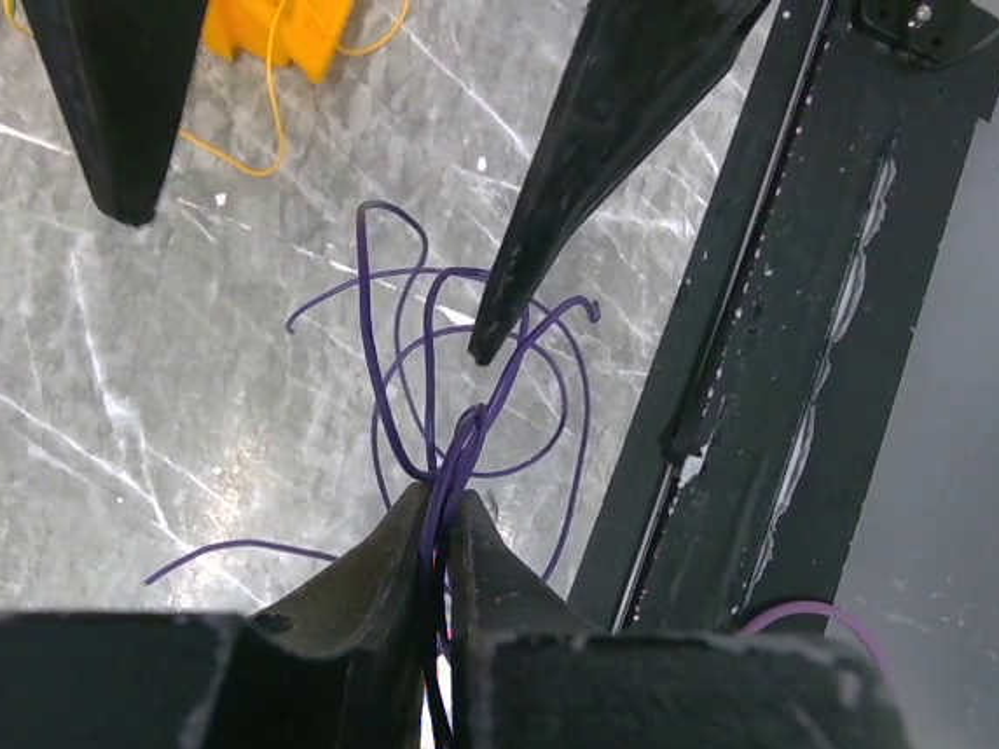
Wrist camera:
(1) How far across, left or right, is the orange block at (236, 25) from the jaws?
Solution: Left 11.2 centimeters.
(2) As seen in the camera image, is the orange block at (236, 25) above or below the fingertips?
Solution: Above.
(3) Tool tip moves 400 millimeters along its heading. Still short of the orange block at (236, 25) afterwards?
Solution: No.
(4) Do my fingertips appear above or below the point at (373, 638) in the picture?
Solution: Above.
